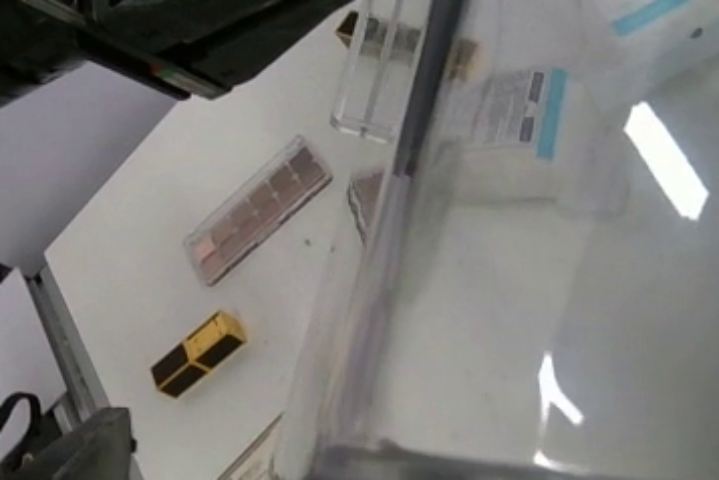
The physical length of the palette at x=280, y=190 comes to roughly 13.1 cm.
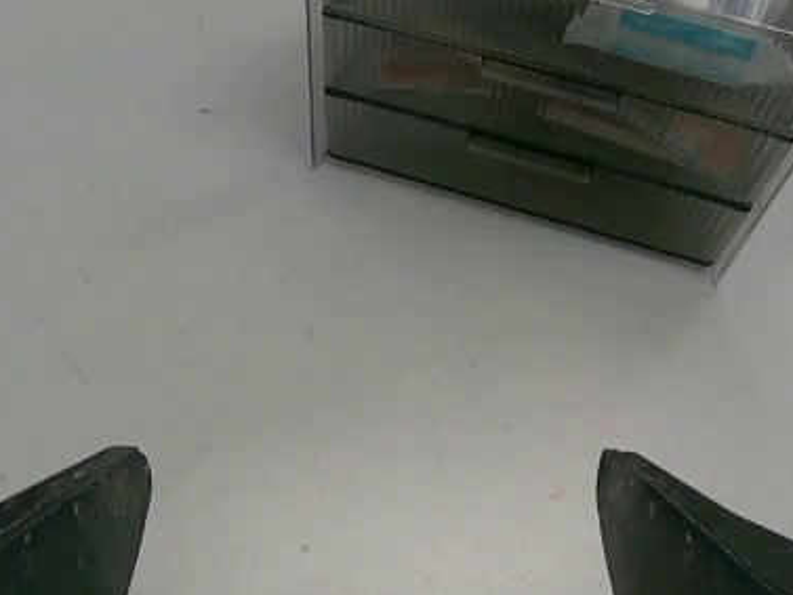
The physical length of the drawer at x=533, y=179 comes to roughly 23.4 cm.
